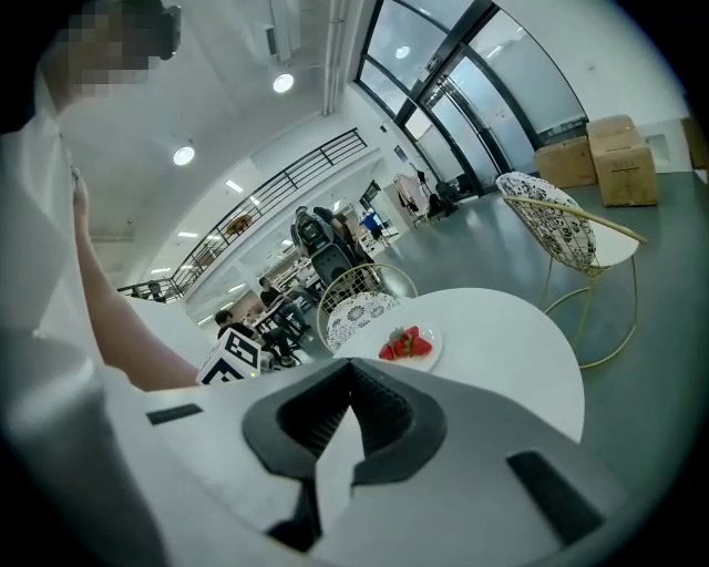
<question>I'd like the distance from the camera to point [468, 156]. I need it in m. Digits only.</question>
<answer>2.69</answer>
<question>How far is point [267, 302] from where the picture was taken? I need it in m. Digits only.</question>
<answer>2.73</answer>
<question>Looking at this photo, what's the depth of point [483, 226]? I need it in m. Digits only.</question>
<answer>2.14</answer>
<question>Please tell me the depth of point [410, 318] as seen from the camera. I need it in m. Digits only.</question>
<answer>0.39</answer>
<question>Along the optical axis, what's the offset from point [430, 240] to point [316, 163]? I need it in m. Digits only.</question>
<answer>1.10</answer>
<question>Camera distance of point [418, 276]? I need it in m. Digits only.</question>
<answer>2.37</answer>
<question>Report the point-to-point distance between point [468, 156] and point [418, 276]. I need it in m. Digits only.</question>
<answer>2.97</answer>
